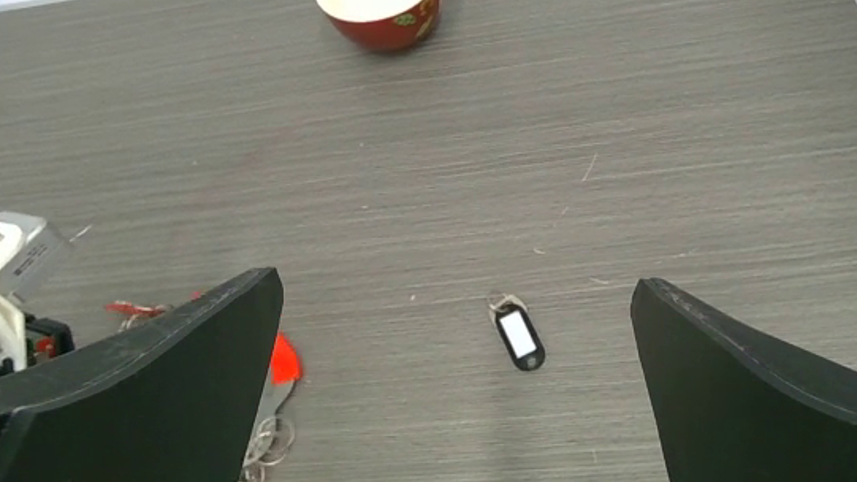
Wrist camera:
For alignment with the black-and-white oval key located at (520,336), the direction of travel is right.
